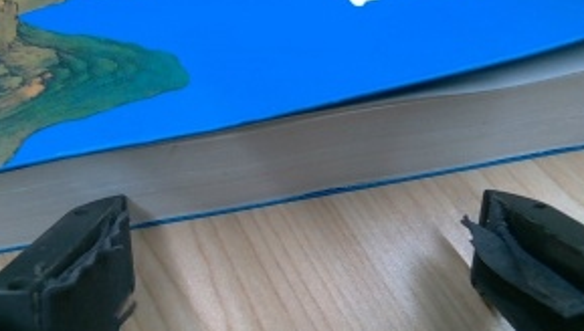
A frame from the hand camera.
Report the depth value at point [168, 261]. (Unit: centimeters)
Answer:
Approximately 10.2 centimeters.
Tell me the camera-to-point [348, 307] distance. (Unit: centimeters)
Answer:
Approximately 10.0 centimeters.
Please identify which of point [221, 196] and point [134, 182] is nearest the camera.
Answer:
Point [134, 182].
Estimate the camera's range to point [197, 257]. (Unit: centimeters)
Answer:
Approximately 10.3 centimeters.
